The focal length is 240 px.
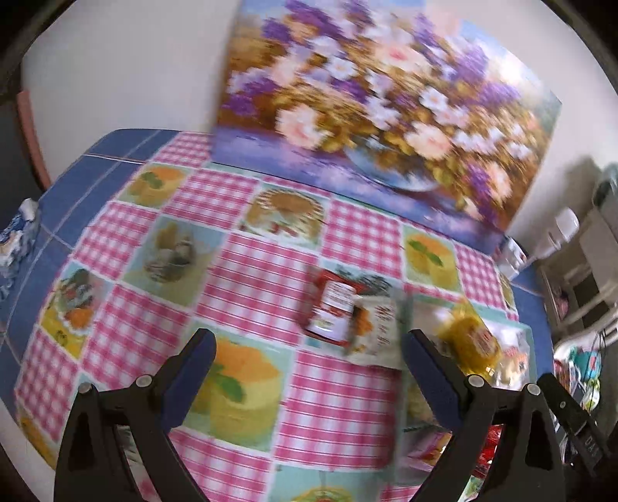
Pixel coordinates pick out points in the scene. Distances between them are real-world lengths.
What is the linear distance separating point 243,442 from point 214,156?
438mm

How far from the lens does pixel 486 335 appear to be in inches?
8.08

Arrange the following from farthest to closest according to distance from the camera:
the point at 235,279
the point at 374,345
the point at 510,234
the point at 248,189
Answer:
the point at 510,234, the point at 248,189, the point at 235,279, the point at 374,345

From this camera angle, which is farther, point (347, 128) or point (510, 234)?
point (510, 234)

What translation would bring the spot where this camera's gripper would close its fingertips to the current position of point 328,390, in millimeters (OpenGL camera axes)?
(22, -96, -91)

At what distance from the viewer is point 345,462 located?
178 mm

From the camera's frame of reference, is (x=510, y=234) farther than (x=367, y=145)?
Yes

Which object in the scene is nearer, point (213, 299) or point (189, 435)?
point (189, 435)

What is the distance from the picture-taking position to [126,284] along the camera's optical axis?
0.235m

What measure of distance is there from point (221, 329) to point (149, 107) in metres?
0.588

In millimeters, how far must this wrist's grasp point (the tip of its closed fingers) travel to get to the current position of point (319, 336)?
113

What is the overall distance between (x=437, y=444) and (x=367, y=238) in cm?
29.5

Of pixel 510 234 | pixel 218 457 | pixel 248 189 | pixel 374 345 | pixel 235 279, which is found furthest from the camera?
pixel 510 234

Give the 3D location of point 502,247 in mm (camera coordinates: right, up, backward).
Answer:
(476, 44, -435)

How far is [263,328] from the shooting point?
0.247m

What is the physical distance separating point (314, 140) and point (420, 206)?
213 mm

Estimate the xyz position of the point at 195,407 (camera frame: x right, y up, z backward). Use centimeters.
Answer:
(-11.2, -14.1, -18.5)

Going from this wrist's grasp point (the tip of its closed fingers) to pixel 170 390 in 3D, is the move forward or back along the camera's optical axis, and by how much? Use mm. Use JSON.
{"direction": "back", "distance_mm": 66}

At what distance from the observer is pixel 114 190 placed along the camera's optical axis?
12.34 inches

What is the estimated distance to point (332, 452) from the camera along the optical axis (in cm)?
18.3

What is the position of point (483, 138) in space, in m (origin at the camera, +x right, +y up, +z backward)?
(0.290, 0.210, -0.271)

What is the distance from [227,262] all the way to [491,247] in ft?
1.626

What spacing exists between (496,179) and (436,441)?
41.8cm

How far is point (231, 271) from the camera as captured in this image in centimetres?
27.7

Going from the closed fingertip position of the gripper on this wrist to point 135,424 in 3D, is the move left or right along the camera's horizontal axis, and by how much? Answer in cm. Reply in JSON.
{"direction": "left", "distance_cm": 5.1}

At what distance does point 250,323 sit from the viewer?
0.248m

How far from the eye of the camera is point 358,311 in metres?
0.261
